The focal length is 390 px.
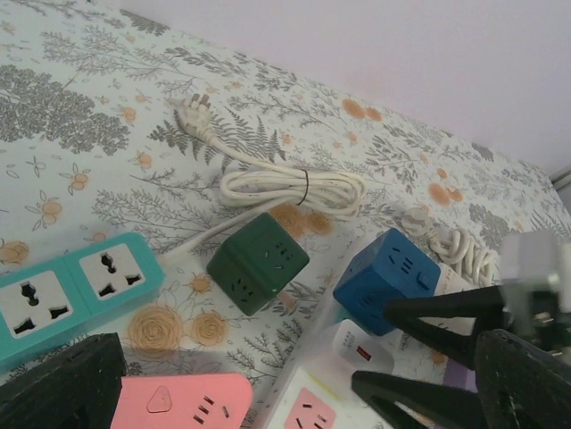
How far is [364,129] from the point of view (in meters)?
0.572

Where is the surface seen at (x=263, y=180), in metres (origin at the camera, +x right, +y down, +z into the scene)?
(-0.021, -0.033, 0.375)

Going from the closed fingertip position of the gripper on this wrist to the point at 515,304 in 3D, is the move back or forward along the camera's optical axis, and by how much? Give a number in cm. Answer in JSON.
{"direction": "forward", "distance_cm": 8.4}

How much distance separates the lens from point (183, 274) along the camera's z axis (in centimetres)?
32.6

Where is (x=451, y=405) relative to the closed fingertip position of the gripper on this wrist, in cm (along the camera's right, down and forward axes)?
(7.9, 6.1, 9.5)

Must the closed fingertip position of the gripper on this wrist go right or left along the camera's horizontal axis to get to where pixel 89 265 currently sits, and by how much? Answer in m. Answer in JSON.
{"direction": "left", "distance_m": 0.137}

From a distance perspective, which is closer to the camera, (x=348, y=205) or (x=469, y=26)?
(x=348, y=205)

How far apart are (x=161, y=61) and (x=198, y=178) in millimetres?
168

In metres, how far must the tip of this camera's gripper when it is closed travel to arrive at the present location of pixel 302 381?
0.216

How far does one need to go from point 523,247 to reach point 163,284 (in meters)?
0.253

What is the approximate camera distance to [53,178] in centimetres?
31.9

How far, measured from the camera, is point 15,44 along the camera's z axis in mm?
371

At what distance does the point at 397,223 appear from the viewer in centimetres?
49.0

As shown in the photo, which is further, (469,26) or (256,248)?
(469,26)

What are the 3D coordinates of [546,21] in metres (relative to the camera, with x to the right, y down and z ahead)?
(0.359, -0.264, 0.521)

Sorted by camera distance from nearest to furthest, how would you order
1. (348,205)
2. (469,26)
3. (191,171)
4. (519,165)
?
1. (191,171)
2. (348,205)
3. (469,26)
4. (519,165)

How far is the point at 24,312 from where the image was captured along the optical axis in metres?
0.234

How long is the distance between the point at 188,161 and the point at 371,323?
0.235 m

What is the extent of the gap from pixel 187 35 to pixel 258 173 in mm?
249

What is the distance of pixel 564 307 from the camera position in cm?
15.9

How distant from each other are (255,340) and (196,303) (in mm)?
58

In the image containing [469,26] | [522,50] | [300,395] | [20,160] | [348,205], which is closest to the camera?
[300,395]

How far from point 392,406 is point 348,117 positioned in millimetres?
427

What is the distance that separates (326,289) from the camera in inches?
14.43

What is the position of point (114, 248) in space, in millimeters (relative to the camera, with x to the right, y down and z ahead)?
(-123, 24, 279)

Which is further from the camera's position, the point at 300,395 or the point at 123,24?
the point at 123,24

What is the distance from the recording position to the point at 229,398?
0.259 m
